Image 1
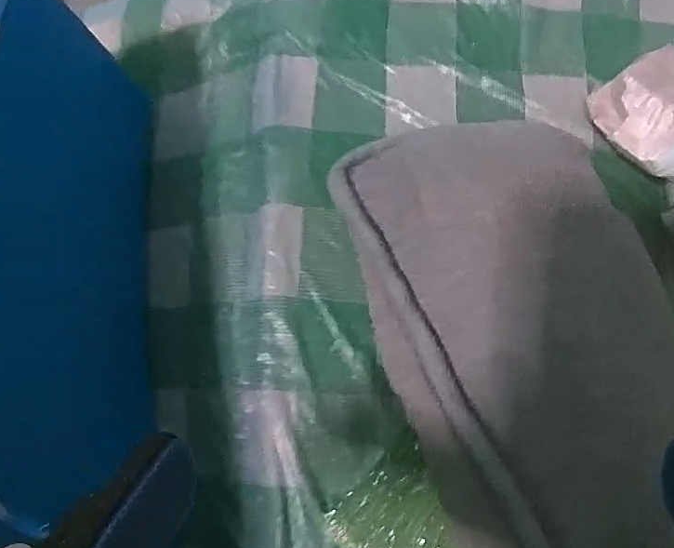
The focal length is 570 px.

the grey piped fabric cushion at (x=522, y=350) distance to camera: 0.165 m
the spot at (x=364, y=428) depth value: 0.201 m
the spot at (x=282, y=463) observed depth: 0.196 m
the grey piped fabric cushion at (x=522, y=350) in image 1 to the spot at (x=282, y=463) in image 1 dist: 0.093 m
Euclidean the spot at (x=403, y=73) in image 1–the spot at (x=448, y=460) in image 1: 0.159 m
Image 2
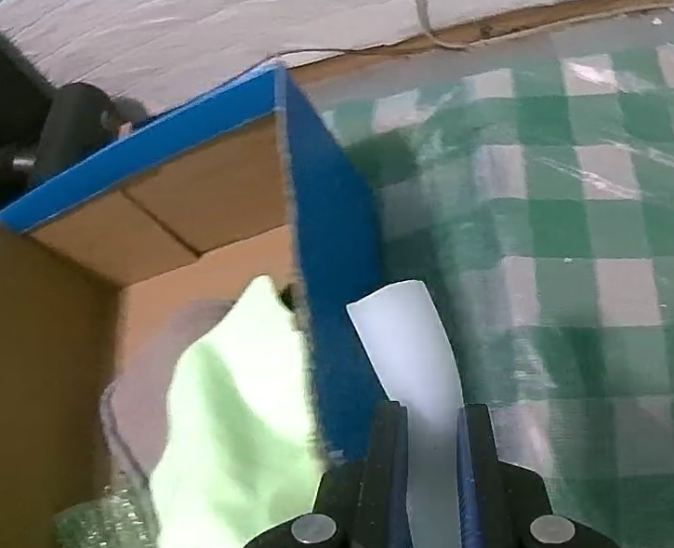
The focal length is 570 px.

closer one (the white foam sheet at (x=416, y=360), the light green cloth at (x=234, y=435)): The white foam sheet
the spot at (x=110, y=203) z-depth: 0.326 m
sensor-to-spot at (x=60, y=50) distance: 0.908 m
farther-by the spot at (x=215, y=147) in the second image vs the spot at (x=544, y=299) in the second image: 0.044 m
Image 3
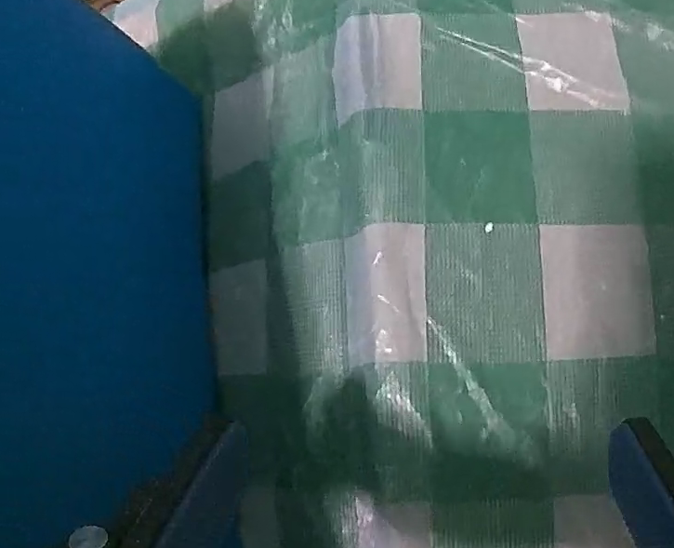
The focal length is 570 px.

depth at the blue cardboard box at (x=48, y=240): 0.124 m
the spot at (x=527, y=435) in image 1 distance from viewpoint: 0.154 m
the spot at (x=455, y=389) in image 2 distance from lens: 0.132 m
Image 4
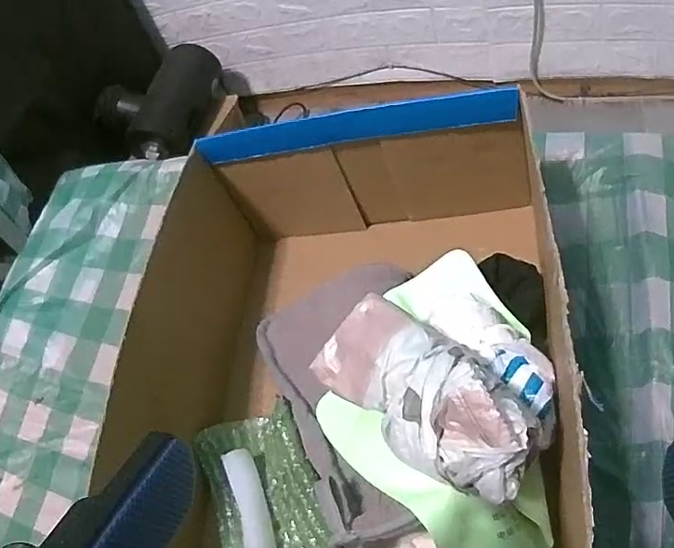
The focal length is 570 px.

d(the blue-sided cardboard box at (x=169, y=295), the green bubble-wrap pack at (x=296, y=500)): 0.144 m
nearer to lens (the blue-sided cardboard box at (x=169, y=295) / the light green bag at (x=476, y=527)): The light green bag
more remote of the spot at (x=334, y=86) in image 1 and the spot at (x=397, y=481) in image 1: The spot at (x=334, y=86) in image 1
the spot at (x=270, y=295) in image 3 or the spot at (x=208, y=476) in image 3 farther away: The spot at (x=270, y=295) in image 3
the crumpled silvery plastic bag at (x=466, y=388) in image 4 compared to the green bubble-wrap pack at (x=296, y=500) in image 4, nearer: The crumpled silvery plastic bag
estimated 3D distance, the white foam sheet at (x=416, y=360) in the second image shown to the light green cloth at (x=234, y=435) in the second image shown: 0.136 m
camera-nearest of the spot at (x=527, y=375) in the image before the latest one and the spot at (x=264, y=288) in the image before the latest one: The spot at (x=527, y=375) in the image before the latest one
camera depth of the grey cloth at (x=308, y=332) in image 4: 0.374 m
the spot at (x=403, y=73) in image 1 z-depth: 0.234 m
